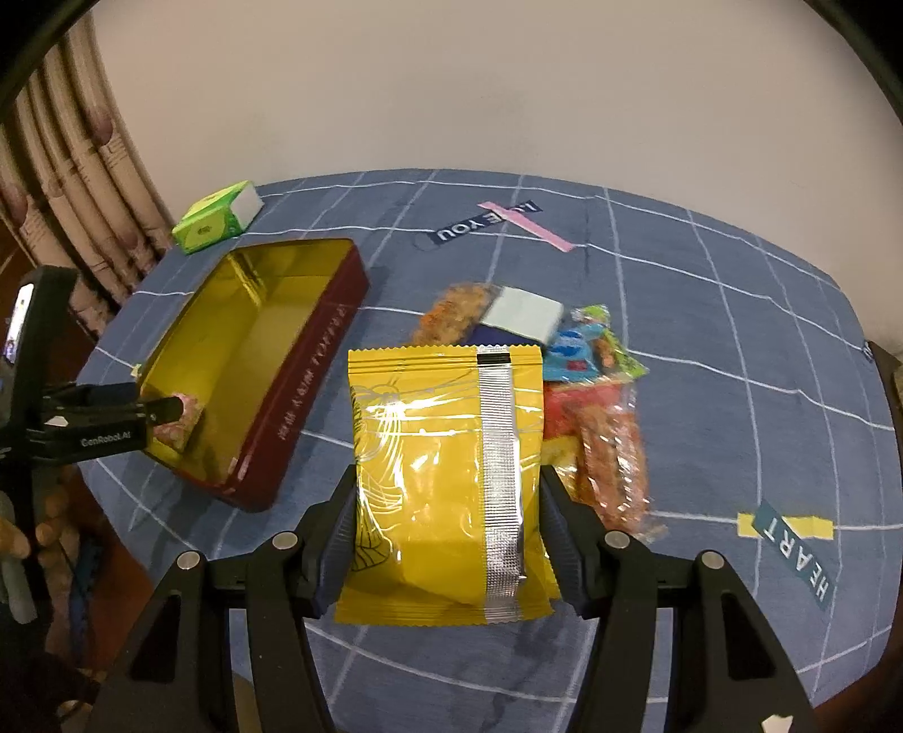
Which fits the blank to make this true, closer to or farther from: 'the yellow snack packet at (446,421) is ___ the camera than the small snack at (452,316)'?

closer to

If they were exactly equal in size, which would fill more of the frame: the small snack at (452,316) or the yellow snack packet at (446,421)?

the yellow snack packet

